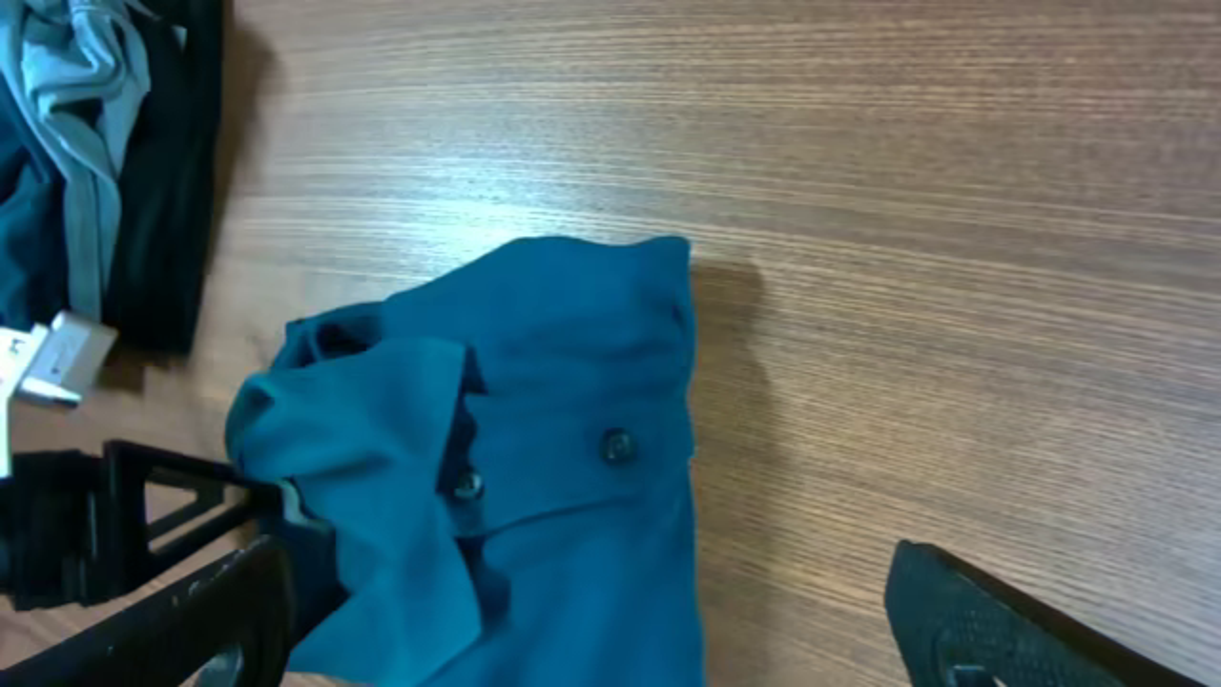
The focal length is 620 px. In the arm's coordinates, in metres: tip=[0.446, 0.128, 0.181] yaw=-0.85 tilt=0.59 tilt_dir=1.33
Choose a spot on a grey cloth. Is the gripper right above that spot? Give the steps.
Grey cloth: at (73, 60)
Where the gripper would land: (761, 439)
Error right in the image ~ -0.367 m
Error up in the image ~ 0.201 m
Image right, in the arm's axes = (cos(yaw), sin(yaw)) = (cos(-0.85), sin(-0.85)) = (0.660, -0.751)
Image up, in the arm's axes = (-sin(yaw), cos(yaw)) = (0.751, 0.660)
Move = error right * image right + error up * image up = -0.367 * (0.660, -0.751) + 0.201 * (0.751, 0.660) = (-0.091, 0.408) m
Goal = tip + move = (0.446, 0.128) + (-0.091, 0.408) = (0.355, 0.536) m
Length of the move = sqrt((-0.091)**2 + 0.408**2) = 0.418 m
Lined up (within 0.02 m)? 0.418 >= 0.02, so no
